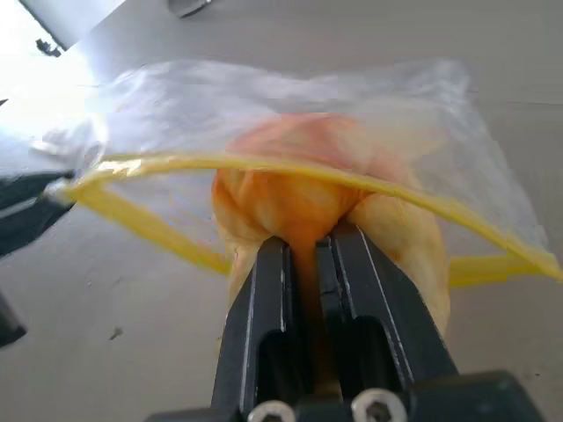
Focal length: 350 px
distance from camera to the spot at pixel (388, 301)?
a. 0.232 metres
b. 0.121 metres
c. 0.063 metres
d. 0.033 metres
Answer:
c
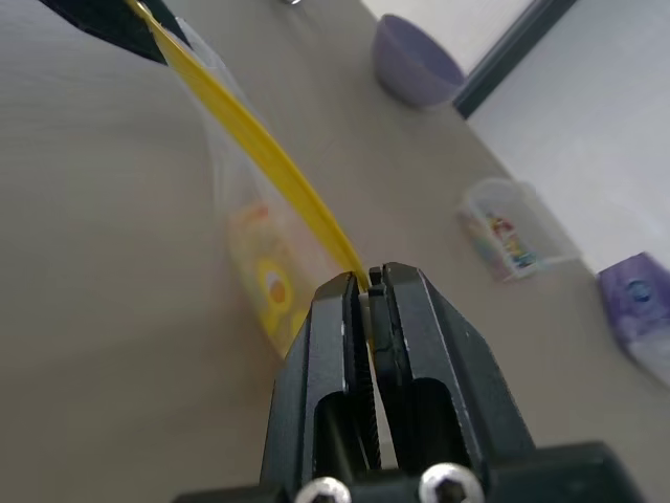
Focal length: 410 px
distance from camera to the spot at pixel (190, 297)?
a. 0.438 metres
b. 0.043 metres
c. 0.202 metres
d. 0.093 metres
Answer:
c
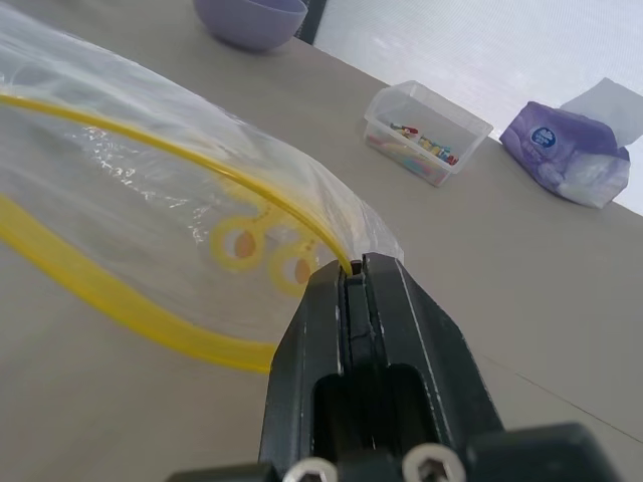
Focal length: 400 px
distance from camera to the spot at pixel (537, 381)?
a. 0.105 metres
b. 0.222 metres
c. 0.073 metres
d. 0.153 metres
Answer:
b
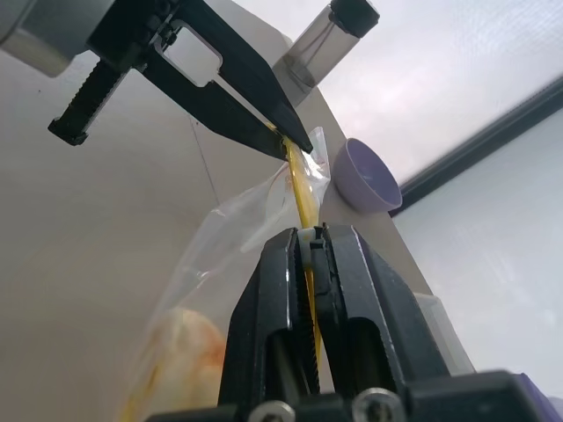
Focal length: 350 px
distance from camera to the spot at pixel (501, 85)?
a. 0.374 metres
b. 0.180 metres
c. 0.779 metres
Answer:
c
